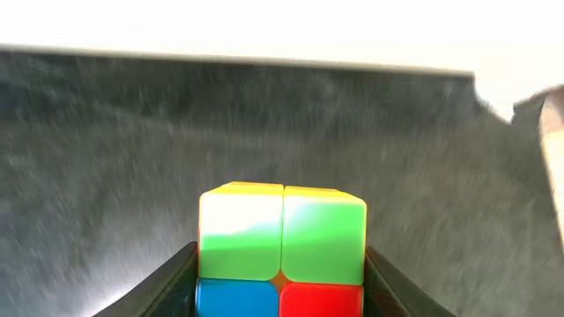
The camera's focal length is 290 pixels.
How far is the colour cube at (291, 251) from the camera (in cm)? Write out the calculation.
True size ≈ 4.9 cm
Edges: (198, 248), (364, 255)
Size in pixels = √((364 − 198)² + (255 − 248)²) = 166 px
Depth = focal length × true size / size in pixels = 290 × 4.9 / 166 = 8.6 cm
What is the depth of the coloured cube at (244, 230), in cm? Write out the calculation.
True size ≈ 2.4 cm
Edges: (199, 229), (281, 232)
Size in pixels = √((281 − 199)² + (232 − 229)²) = 82 px
Depth = focal length × true size / size in pixels = 290 × 2.4 / 82 = 8.5 cm
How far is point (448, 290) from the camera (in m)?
0.231
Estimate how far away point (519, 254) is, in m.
0.241
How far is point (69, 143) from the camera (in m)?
0.217
